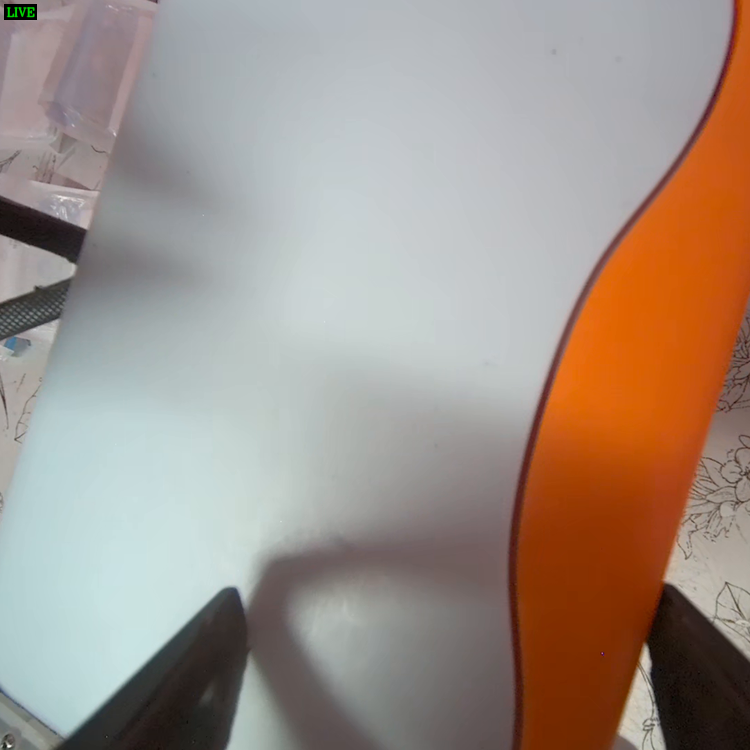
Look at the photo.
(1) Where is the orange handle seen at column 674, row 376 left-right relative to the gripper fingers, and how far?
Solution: Right by 3.9 centimetres
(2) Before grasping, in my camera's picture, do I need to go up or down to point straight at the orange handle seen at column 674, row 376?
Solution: Up
